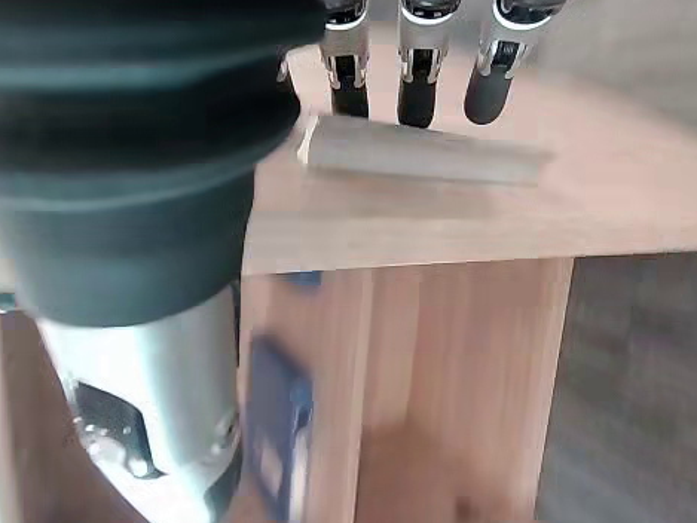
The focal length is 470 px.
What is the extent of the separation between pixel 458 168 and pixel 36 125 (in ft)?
0.444

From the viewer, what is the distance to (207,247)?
0.065 meters

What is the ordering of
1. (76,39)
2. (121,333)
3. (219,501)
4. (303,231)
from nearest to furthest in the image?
1. (76,39)
2. (121,333)
3. (219,501)
4. (303,231)

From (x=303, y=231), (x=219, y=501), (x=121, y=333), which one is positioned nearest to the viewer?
(x=121, y=333)

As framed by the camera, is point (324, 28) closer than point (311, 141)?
Yes

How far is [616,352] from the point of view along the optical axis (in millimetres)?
696

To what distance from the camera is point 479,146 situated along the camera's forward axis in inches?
6.46

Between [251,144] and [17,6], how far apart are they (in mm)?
27

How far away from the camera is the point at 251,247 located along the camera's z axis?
11.4 centimetres

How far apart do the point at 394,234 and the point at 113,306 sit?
0.084 meters

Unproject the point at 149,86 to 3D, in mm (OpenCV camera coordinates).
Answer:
(-21, -18, 49)

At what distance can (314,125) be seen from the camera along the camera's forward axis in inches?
5.45

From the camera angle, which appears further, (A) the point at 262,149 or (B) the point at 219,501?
(B) the point at 219,501

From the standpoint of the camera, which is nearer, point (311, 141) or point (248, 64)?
point (248, 64)

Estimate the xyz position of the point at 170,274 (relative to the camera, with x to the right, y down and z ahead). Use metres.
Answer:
(-0.024, 0.002, 0.063)

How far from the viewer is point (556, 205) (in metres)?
0.172

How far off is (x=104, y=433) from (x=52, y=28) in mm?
61

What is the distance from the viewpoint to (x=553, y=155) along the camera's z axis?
23.6 cm

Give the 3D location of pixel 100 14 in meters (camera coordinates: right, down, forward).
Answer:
(-0.023, -0.023, 0.042)

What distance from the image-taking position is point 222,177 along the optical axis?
0.191ft

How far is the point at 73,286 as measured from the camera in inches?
2.39

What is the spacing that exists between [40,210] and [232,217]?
0.023 m
